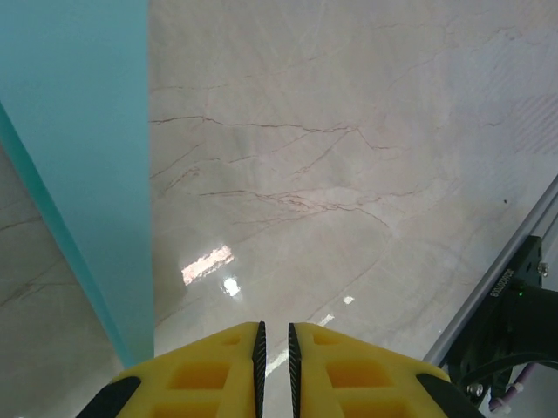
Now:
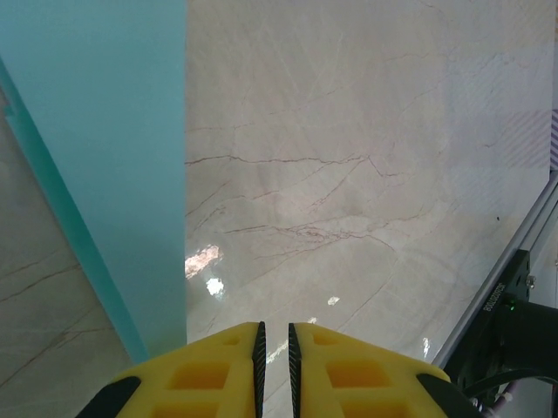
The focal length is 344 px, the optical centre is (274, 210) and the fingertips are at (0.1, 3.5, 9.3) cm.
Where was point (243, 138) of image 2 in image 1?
[217, 100]
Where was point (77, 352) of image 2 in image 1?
[42, 304]
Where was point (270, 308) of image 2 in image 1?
[250, 276]
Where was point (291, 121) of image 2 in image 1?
[270, 85]
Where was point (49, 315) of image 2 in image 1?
[11, 265]
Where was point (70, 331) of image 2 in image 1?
[34, 283]
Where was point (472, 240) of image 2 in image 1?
[477, 222]
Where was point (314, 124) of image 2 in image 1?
[295, 89]
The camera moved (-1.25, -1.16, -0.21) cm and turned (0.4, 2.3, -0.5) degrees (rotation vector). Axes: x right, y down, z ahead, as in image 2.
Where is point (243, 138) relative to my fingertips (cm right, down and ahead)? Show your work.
Match in image 1: (217, 100)
Lens distortion: small
With the camera's turn undone = (217, 100) rotated by (-0.4, -2.3, 0.5) degrees = (204, 101)
Disparity in x = 204 − 243 = -39 px
Pixels from centre = 204 − 274 = -70 px
Depth = (focal length × move right − pixels from centre × move ahead) ÷ disparity = (344 × (-1.25) − (-70) × (-0.21)) ÷ (-39) = (-430 − 14.7) ÷ (-39) = -444.7 ÷ (-39) = 11.4 cm
Right of the camera = (x − centre x) × depth ÷ focal length = (243 − 274) × 11.4 ÷ 344 = -1.0 cm
Down from the camera = (y − centre y) × depth ÷ focal length = (138 − 210) × 11.4 ÷ 344 = -2.4 cm
Offset = (right, down, depth) − fingertips = (-1.0, -2.4, 11.4) − (0.1, 3.5, 9.3) = (-1.1, -5.9, 2.1) cm
Between the fingers? no
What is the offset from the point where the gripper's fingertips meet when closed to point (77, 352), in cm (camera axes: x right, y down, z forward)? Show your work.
Match in image 1: (42, 304)
Lens distortion: small
With the camera's turn undone = (42, 304) rotated by (-0.4, -2.3, 0.5) degrees = (20, 307)
Disparity in x = 20 − 77 = -57 px
Pixels from centre = 20 − 274 = -254 px
Depth = (focal length × move right − pixels from centre × move ahead) ÷ disparity = (344 × (-1.25) − (-254) × (-0.21)) ÷ (-57) = (-430 − 53.34) ÷ (-57) = -483.34 ÷ (-57) = 8.5 cm
Right of the camera = (x − centre x) × depth ÷ focal length = (77 − 274) × 8.5 ÷ 344 = -4.9 cm
Down from the camera = (y − centre y) × depth ÷ focal length = (352 − 210) × 8.5 ÷ 344 = 3.5 cm
Offset = (right, down, depth) − fingertips = (-4.9, 3.5, 8.5) − (0.1, 3.5, 9.3) = (-5.0, 0.0, -0.8) cm
Between the fingers? no
